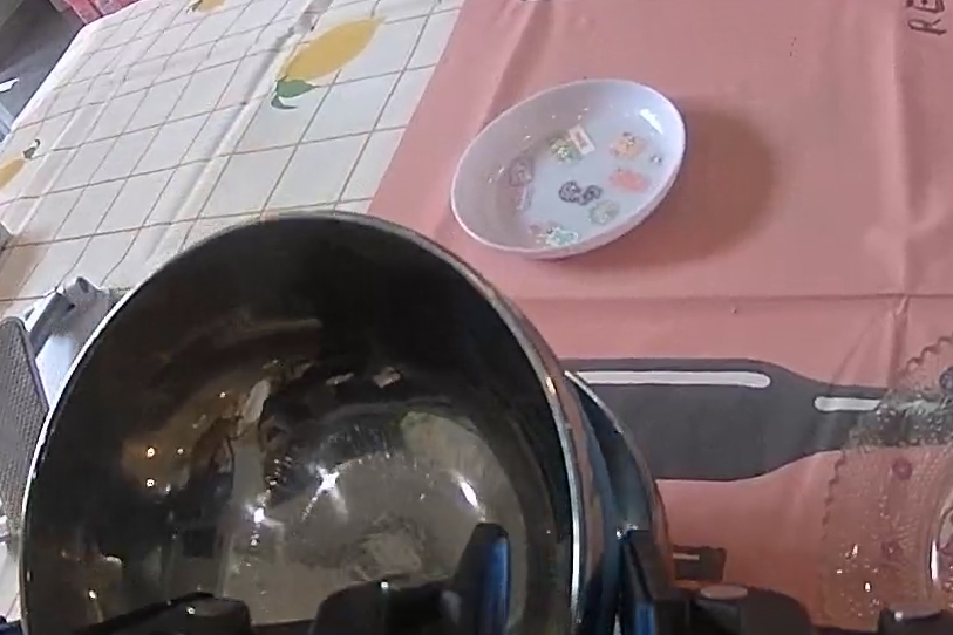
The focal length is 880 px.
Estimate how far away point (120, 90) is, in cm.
59.6
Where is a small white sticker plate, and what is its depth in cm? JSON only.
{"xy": [571, 166], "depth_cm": 35.7}
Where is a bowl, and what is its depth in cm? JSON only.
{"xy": [299, 442], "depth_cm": 17.0}
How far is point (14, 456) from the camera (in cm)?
34.0
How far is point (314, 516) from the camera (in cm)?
16.6
